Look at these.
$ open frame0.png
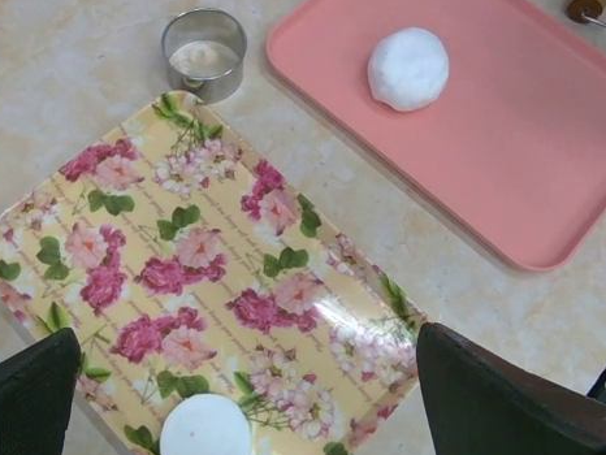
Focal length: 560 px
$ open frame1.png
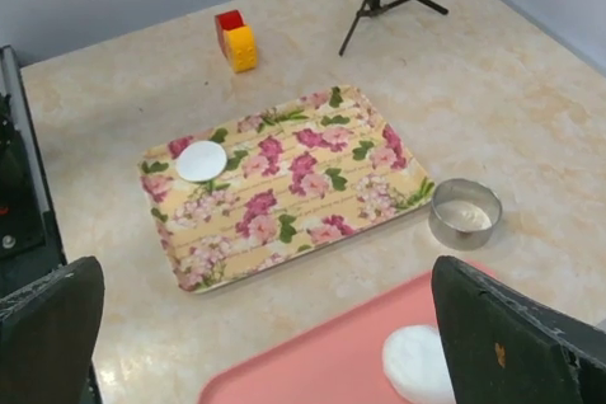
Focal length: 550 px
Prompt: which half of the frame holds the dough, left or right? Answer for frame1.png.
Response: right

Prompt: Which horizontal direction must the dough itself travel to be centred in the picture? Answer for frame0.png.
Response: left

